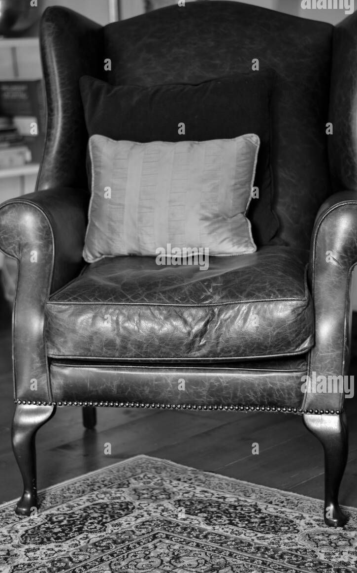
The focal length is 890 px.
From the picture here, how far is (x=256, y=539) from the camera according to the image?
72.4 inches

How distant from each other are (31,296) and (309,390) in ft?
2.06

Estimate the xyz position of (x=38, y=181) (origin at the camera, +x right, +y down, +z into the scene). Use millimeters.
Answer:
(-373, -278, 2377)

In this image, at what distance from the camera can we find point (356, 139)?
2212 mm

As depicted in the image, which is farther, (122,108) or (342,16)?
(342,16)

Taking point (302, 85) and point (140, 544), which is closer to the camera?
point (140, 544)

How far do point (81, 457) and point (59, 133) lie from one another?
0.86 meters

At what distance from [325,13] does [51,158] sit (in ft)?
4.42

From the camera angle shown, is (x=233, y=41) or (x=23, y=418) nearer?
(x=23, y=418)

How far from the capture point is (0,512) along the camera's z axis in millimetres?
1991

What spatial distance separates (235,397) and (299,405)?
13 cm

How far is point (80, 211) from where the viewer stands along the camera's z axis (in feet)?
7.39

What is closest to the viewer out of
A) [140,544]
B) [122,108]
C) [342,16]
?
[140,544]

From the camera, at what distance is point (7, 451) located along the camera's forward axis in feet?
7.83

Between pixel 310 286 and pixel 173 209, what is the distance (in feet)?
1.30

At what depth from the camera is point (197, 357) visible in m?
1.86

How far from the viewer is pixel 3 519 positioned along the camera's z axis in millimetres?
1954

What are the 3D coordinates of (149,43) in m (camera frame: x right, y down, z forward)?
(-0.08, -0.69, 2.53)

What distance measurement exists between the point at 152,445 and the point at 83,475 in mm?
260

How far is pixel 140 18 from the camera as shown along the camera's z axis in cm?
258

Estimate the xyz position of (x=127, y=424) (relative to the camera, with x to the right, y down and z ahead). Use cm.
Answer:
(-15, 39, 256)

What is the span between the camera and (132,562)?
5.71 ft

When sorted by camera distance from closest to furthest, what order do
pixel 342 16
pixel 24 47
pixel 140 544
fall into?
pixel 140 544
pixel 342 16
pixel 24 47
